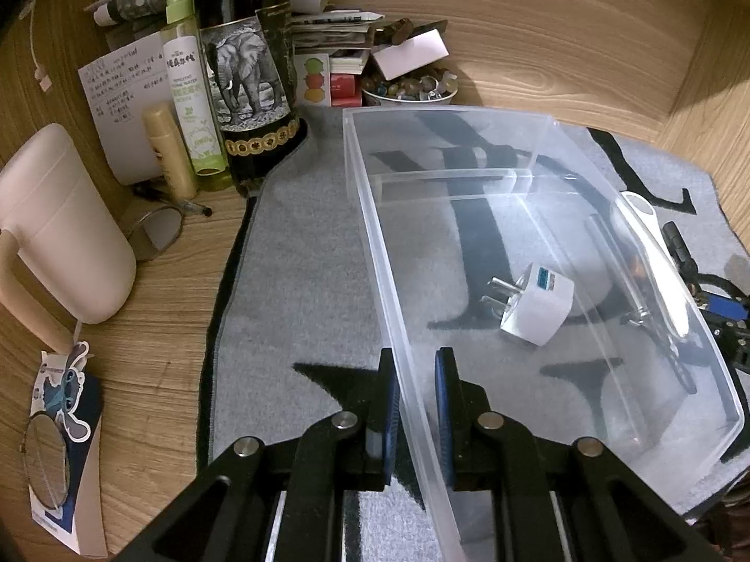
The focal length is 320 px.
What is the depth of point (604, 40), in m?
0.30
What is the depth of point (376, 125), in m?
0.20
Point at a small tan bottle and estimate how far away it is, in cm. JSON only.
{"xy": [169, 148], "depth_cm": 20.4}
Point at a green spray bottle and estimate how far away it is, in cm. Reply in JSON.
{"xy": [192, 94], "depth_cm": 18.2}
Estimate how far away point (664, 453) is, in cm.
14.5
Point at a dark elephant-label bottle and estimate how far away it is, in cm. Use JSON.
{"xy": [246, 69], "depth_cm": 15.9}
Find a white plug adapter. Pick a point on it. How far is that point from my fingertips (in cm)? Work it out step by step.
Where the fingertips would meet: at (418, 361), depth ≈ 13.1 cm
White plug adapter: at (534, 308), depth ≈ 16.4 cm
Forward = object depth - fingertip depth = 16.4 - 13.1 = 3.3 cm
Right of the fingertips ≈ 6.2 cm
Down from the fingertips ≈ -1.8 cm
Total distance = √(forward² + right² + down²) = √(3.3² + 6.2² + (-1.8)²) = 7.3 cm
